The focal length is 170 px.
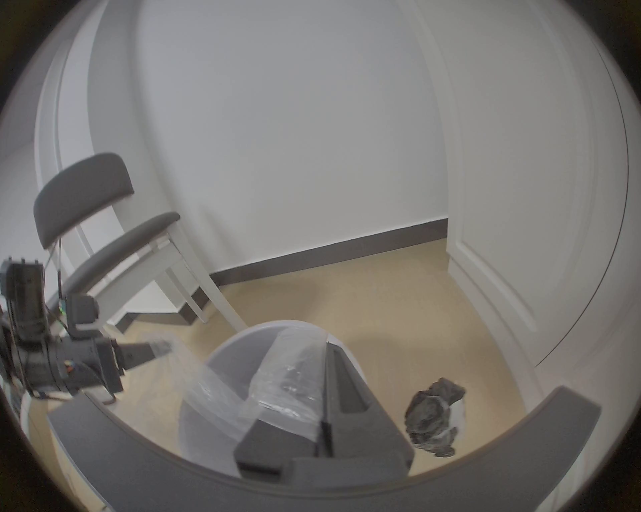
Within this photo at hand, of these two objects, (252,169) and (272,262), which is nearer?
(252,169)

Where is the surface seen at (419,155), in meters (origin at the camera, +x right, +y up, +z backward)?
(0.346, 0.357, -0.503)

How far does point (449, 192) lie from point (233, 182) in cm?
72.4

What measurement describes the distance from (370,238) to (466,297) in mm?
409

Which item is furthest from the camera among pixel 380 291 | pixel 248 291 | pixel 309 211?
pixel 248 291

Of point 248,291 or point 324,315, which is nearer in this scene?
point 324,315

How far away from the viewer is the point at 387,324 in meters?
0.430

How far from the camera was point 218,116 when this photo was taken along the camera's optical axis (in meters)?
0.459

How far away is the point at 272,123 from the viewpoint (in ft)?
1.577

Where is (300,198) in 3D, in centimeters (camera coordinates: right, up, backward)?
(-7.9, 21.5, -62.0)

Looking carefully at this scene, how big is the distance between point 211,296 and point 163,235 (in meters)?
0.166

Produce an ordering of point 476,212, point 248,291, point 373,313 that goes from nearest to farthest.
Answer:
point 476,212, point 373,313, point 248,291

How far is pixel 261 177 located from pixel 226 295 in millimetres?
587

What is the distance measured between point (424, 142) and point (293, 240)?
0.624 metres

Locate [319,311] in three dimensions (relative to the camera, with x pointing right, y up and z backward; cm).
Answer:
(-0.8, -18.0, -54.5)

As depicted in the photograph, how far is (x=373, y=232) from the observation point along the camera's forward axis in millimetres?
670

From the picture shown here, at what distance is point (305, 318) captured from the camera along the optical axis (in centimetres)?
53.6

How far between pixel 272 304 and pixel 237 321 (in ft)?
0.810

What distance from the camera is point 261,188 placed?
60.4cm

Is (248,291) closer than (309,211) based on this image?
No

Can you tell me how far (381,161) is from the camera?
0.531m

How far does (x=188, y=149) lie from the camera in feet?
1.695

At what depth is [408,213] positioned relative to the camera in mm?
617
